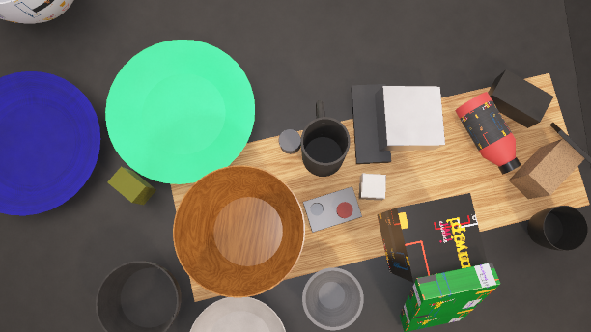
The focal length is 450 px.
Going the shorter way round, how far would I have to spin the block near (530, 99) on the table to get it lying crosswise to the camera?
about 31°
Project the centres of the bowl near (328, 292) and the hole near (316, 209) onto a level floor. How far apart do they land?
about 130 mm
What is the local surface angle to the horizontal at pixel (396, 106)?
about 10°
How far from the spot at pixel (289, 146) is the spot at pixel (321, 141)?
about 55 mm
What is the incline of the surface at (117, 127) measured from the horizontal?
about 23°
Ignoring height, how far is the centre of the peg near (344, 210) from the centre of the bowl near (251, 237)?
about 147 mm
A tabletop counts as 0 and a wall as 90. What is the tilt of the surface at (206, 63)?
about 22°
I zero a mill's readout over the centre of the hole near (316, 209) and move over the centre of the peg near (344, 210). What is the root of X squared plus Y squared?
about 40 mm
